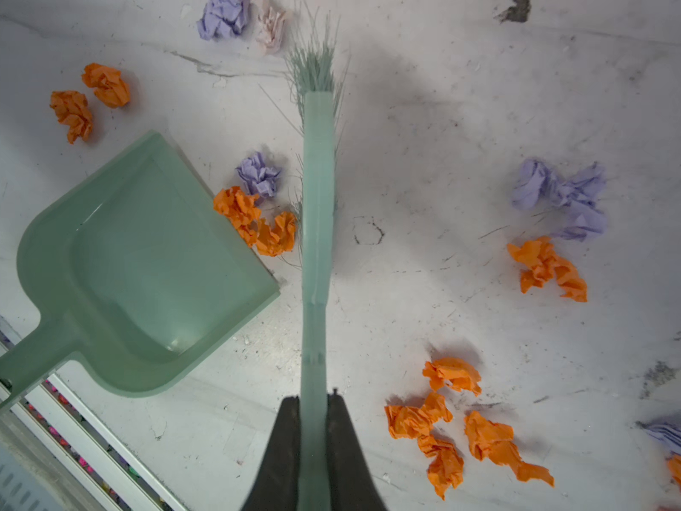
[request] Checking: how far is the dustpan at column 144, row 266 from the green brush at column 316, row 199? Tell me briefly.
[reply] 193 mm or so.
[request] How far off is the green brush at column 316, row 199 from whoever took this picture? Tell me briefly.
[reply] It's roughly 88 mm from the lens.
[request] Judge whether the dustpan at column 144, row 266 lies more than 100 mm away from the camera. Yes or no?
[reply] Yes.
[request] What's the as-the-crow-flies distance from the surface at column 356, row 127 to the surface at column 627, row 276? Tell me briefly.
[reply] My estimate is 204 mm.
[request] How far away from the viewer does the surface at column 479, row 189 sit? Tell me briefly.
[reply] The camera is 208 mm from the surface at column 479, row 189.
